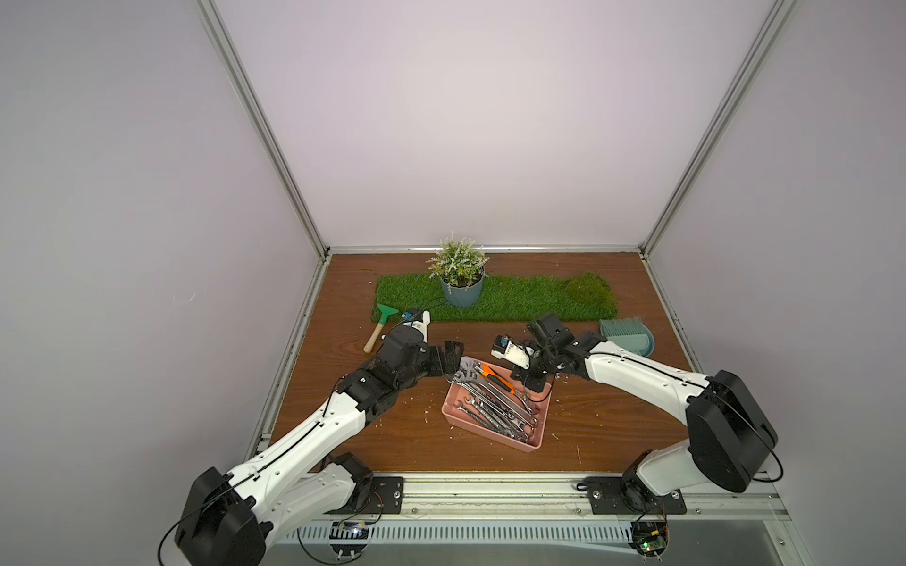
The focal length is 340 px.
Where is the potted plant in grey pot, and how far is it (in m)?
(459, 263), 0.947 m
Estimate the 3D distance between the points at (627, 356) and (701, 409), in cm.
13.7
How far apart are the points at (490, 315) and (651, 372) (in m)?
0.56
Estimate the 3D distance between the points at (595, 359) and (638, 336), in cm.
49.2
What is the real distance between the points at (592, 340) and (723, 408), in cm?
20.7
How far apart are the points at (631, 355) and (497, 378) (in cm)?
36.9
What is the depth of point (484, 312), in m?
1.05
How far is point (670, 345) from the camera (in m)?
1.00
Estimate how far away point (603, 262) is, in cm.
120.8
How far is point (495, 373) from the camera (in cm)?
85.7
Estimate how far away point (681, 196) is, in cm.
105.0
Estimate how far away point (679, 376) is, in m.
0.49
